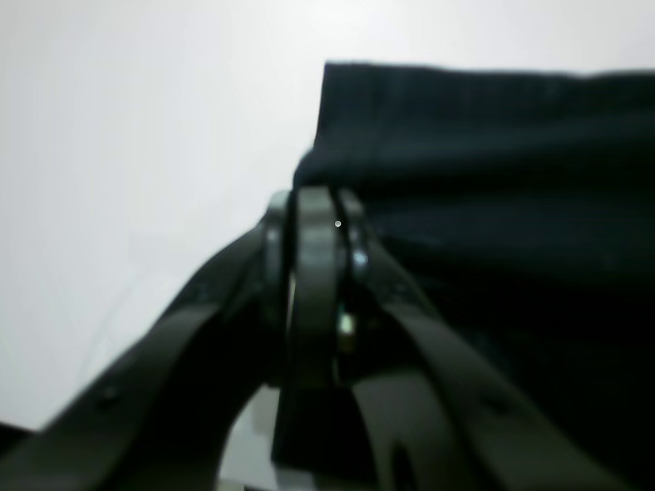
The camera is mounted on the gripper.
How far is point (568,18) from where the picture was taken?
19.5 centimetres
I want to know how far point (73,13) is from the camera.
24.2 centimetres
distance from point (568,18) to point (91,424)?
22.4 centimetres
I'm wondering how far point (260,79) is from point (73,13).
11.8 centimetres
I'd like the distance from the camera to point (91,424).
5.5 centimetres
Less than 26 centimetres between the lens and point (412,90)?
yes
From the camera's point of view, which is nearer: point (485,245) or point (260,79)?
point (485,245)
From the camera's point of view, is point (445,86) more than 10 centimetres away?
yes
